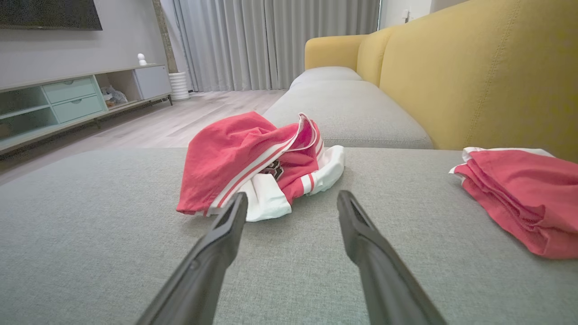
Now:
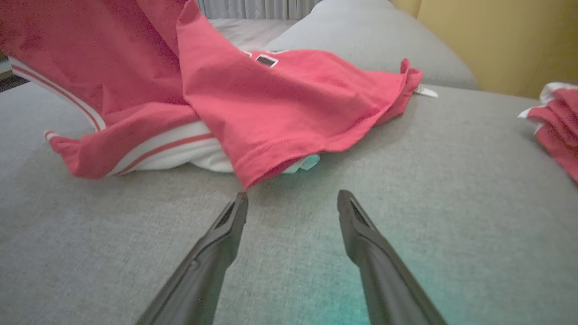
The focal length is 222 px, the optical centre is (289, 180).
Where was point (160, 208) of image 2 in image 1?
hidden
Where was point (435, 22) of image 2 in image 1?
[393, 89]
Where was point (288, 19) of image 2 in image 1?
[271, 89]
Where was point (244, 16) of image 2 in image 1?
[232, 89]
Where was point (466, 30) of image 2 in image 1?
[416, 97]
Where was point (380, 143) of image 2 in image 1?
hidden
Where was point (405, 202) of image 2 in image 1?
hidden
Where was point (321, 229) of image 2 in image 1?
[311, 270]
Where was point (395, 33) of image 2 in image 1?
[360, 104]
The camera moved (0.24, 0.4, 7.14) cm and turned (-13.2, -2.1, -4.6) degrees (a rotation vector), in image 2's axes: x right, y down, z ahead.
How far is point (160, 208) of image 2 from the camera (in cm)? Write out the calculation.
In image 1: hidden, so can't triangulate
Depth ~ 15.0 cm
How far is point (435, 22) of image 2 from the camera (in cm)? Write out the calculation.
In image 1: (393, 89)
Lens distortion: small
Without the rotation = (393, 89) rotated by (13.2, 2.1, 4.6) degrees = (428, 30)
Parallax in y = 30 - 22 = 8 px, too small to triangulate
Depth ~ 87.2 cm
